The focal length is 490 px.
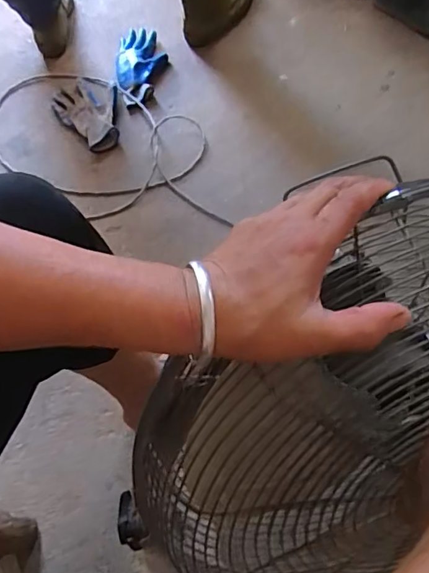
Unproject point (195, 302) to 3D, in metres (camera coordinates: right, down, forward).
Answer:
(-0.010, 0.009, 0.284)

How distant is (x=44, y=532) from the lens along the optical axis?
75.5 centimetres

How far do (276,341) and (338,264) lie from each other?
174 millimetres

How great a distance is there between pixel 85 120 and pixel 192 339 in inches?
35.62

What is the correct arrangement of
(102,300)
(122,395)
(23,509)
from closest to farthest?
(102,300) → (122,395) → (23,509)

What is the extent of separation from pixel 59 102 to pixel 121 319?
3.172 feet

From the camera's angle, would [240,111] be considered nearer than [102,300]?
No

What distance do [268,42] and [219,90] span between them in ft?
0.645

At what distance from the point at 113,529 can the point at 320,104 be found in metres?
0.887

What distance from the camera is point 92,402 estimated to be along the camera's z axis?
827mm

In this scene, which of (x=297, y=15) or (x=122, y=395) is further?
(x=297, y=15)

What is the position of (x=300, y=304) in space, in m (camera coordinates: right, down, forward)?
(0.049, 0.010, 0.275)

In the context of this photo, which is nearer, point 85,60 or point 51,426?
point 51,426

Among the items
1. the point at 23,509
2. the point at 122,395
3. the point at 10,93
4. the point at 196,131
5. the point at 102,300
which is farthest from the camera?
the point at 10,93

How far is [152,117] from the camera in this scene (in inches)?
42.18

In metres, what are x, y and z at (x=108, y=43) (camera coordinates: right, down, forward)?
(-0.245, -0.569, 1.179)

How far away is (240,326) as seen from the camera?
278 mm

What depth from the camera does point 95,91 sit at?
1104mm

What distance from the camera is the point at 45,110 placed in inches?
43.88

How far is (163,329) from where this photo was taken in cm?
27.6

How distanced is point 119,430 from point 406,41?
3.367 feet

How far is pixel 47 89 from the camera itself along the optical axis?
3.760ft

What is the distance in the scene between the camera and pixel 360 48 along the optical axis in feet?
3.563
